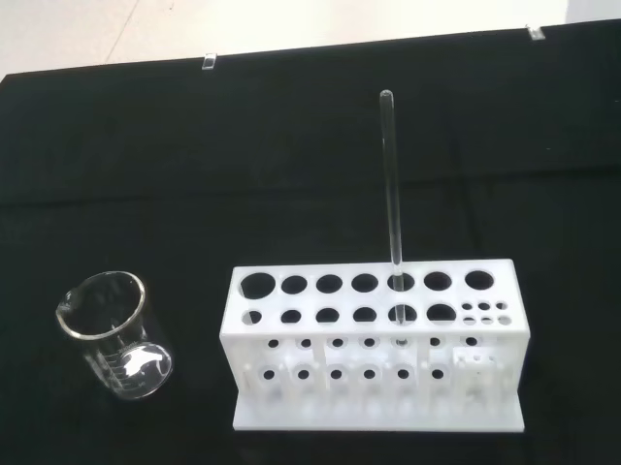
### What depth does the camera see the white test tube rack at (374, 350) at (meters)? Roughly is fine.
0.52 meters

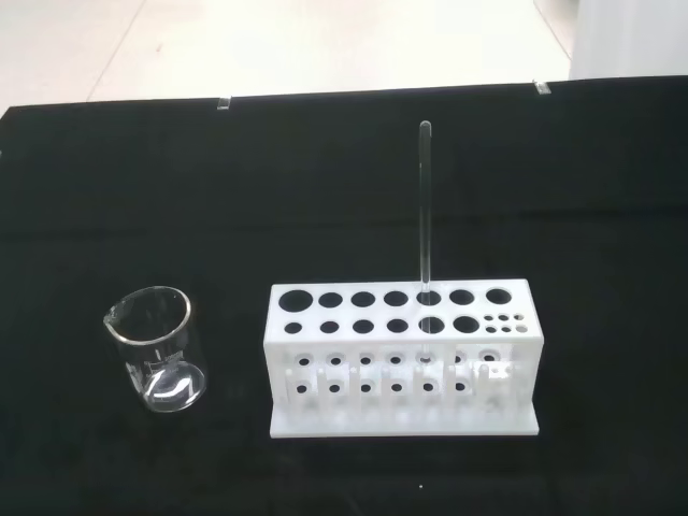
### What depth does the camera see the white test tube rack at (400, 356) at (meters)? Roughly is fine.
0.56 meters

